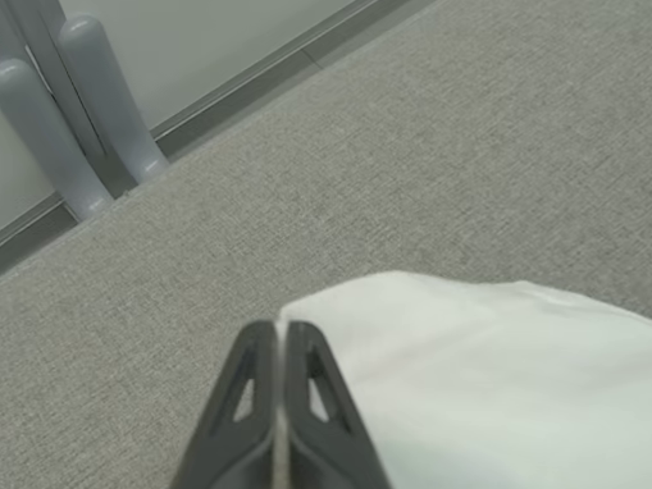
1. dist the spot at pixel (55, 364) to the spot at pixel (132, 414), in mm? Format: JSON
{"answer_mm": 40}
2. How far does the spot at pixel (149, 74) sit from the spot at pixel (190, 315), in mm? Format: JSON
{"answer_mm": 415}
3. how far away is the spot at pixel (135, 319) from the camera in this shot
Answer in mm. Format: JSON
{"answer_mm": 243}
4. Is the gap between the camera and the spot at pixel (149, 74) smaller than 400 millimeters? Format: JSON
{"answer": false}
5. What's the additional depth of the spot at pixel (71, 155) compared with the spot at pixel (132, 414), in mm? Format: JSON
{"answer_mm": 336}
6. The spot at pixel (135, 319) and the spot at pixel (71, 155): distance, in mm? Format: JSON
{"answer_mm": 366}
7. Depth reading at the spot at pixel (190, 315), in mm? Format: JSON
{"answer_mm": 243}
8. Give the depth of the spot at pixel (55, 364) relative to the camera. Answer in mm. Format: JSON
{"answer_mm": 232}
